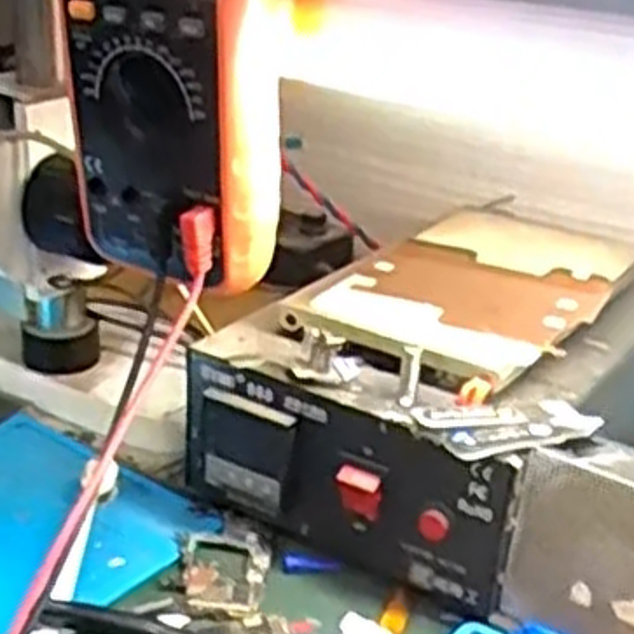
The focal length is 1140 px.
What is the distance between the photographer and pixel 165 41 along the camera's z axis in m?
0.420

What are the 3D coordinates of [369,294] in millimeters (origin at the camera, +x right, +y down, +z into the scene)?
(24, -10, 539)

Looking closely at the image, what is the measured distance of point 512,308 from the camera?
0.534 meters

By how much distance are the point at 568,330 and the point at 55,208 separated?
0.260 m

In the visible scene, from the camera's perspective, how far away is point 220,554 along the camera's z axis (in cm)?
51.6

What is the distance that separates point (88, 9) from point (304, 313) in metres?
0.166

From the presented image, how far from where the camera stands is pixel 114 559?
0.511 meters

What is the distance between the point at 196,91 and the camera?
0.425m

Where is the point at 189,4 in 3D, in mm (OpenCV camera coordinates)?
(-45, -110, 408)

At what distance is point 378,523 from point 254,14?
219 millimetres

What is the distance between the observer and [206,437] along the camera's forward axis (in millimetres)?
532

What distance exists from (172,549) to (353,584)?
0.283 ft

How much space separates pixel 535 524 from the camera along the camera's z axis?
45.9cm

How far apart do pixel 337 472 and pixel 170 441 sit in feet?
0.488

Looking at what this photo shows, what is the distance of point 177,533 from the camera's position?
530 millimetres

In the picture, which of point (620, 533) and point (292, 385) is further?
point (292, 385)

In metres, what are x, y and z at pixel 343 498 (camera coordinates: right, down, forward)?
(0.011, 0.079, 0.490)

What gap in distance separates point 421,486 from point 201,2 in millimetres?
213

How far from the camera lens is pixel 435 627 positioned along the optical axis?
0.478 meters
